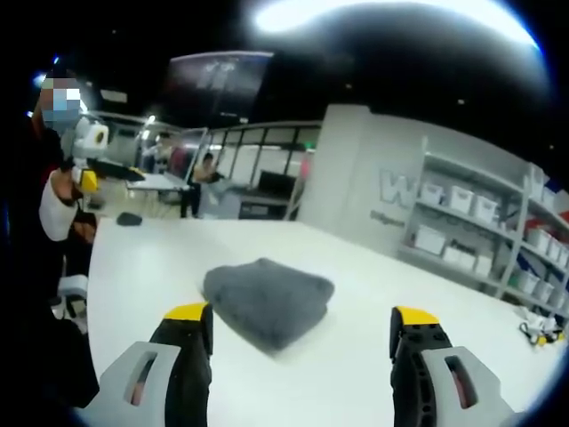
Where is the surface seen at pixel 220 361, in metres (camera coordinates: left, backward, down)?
(0.095, -0.176, 0.177)

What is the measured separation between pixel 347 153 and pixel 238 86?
2.385 metres

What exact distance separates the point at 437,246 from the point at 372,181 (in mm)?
1366

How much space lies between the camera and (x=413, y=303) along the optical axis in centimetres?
45.4

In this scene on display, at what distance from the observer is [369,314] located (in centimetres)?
37.2

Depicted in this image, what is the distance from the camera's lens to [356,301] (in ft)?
1.403

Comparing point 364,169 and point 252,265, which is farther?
point 364,169

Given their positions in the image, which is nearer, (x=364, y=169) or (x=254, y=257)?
(x=254, y=257)

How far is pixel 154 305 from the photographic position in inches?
8.50

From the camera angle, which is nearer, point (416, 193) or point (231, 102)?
point (231, 102)

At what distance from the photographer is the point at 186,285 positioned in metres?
0.305

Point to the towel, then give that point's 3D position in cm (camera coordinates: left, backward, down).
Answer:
(268, 300), at (4.3, -27.0, 12.1)

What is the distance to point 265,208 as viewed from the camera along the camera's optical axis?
2765 mm

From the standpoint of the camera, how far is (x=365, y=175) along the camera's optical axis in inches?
106.74

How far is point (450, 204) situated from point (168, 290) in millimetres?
2301

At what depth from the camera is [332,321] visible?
1.076 ft

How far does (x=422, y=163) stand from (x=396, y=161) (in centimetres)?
80.3

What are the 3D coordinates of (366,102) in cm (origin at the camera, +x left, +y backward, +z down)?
(-116.2, -251.1, -194.7)
